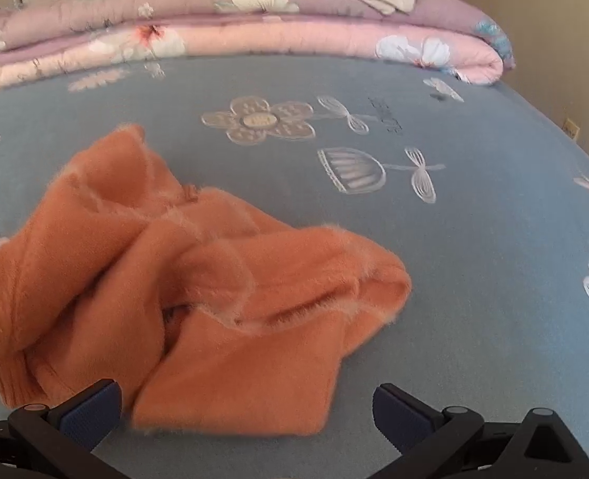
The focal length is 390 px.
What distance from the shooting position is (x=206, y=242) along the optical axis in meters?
0.257

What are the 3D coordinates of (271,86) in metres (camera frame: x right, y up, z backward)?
(-0.038, 0.294, -0.713)

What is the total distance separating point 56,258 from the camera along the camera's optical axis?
20.7 centimetres

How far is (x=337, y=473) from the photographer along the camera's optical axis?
0.239 metres

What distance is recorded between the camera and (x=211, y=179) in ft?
1.559

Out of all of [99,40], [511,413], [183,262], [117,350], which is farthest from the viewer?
[99,40]

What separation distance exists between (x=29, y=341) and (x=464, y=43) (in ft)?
3.513

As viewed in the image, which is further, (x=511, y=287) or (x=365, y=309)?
(x=511, y=287)

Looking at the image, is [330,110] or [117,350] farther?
[330,110]

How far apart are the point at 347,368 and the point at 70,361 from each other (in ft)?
0.680

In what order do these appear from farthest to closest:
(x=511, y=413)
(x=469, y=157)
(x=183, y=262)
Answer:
(x=469, y=157) > (x=511, y=413) > (x=183, y=262)

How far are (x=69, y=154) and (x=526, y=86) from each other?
189.1 centimetres

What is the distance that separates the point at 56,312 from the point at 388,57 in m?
0.925

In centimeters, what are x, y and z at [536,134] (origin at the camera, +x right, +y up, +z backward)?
(52.2, 24.1, -71.4)

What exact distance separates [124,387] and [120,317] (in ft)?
0.161

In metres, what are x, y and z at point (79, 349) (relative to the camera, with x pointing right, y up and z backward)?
(-0.132, -0.065, -0.209)

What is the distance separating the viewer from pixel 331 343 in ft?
0.858

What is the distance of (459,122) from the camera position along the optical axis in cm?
67.3

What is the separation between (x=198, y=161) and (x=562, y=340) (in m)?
0.486

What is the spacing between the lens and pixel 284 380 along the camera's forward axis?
0.806ft

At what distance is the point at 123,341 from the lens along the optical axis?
21.6cm

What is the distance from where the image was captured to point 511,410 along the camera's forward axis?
280 mm
